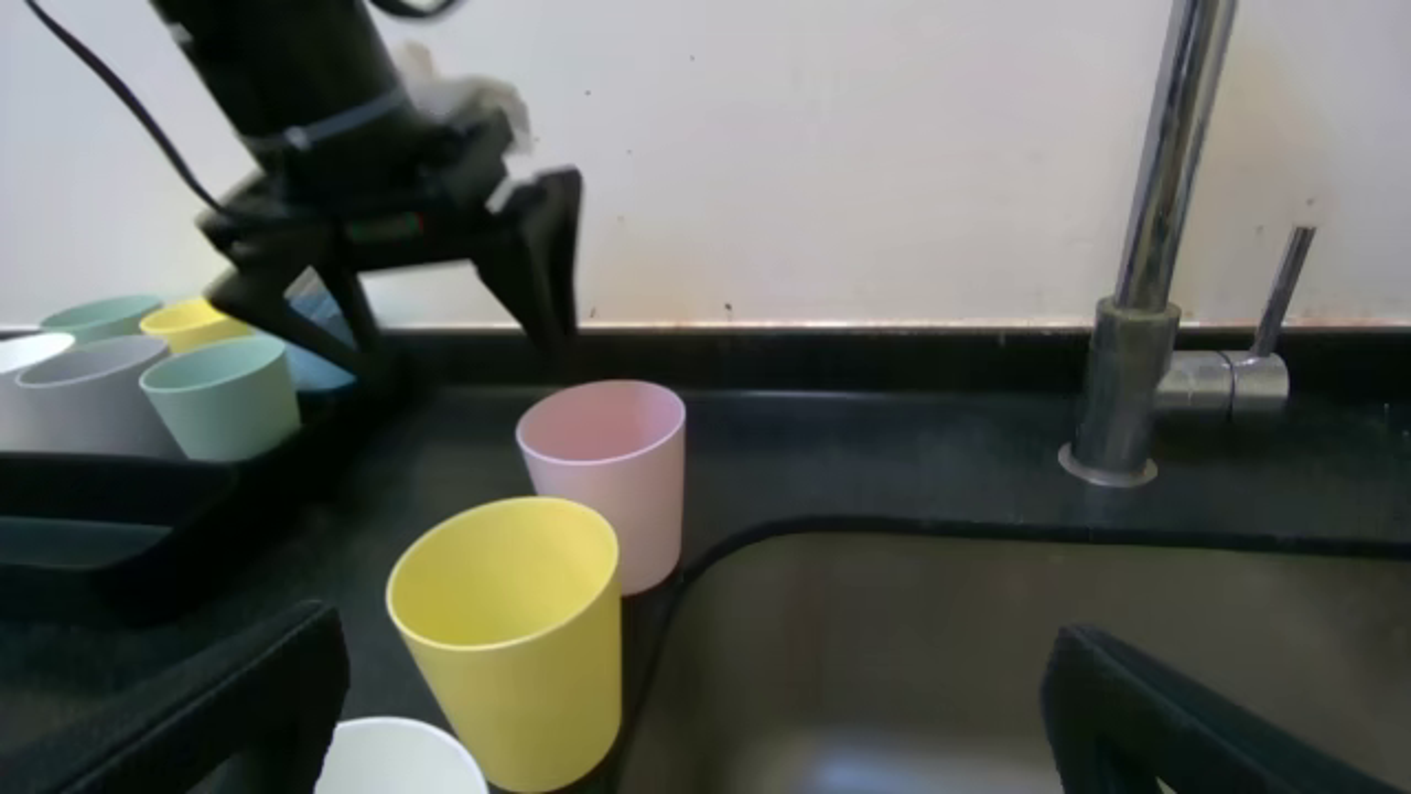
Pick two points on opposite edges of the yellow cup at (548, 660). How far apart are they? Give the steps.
True size ~ 9.7 cm
Edge pixels: (469, 513), (601, 757)
Size in the image = sqrt((601 - 469)**2 + (757 - 513)**2) = 277 px
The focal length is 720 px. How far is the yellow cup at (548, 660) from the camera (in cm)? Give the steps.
Distance from the camera = focal length * true size / size in the image = 720 * 9.7 / 277 = 25.2 cm
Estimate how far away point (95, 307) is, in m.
0.564
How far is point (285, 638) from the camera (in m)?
0.083
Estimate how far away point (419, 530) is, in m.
0.395
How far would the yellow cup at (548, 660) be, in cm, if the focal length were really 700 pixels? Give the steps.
Distance from the camera = focal length * true size / size in the image = 700 * 9.7 / 277 = 24.5 cm
